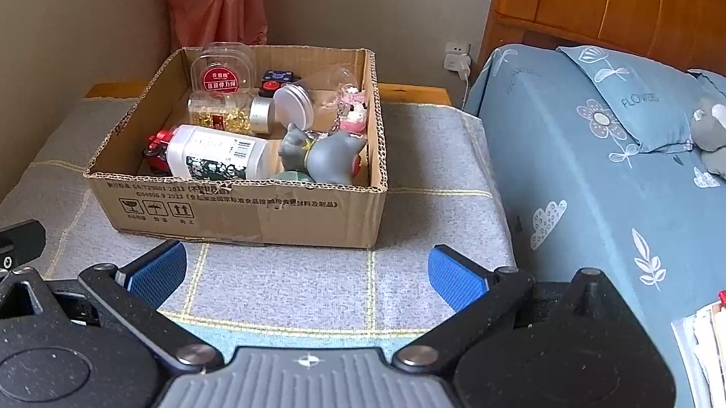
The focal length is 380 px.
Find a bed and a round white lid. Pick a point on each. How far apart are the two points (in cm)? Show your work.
Bed: pixel (590, 166), depth ≈ 56.3 cm
Round white lid: pixel (294, 107), depth ≈ 39.7 cm
Gap in the image plane ≈ 54.7 cm
Depth gap = 56.3 - 39.7 = 16.6 cm
Straight-line distance = √(gap in the image plane² + depth gap²) = √(54.7² + 16.6²) = 57.2 cm
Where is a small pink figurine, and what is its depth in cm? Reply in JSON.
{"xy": [354, 115], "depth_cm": 40.9}
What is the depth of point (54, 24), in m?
0.49
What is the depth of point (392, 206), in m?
0.36
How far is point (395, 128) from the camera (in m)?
0.45
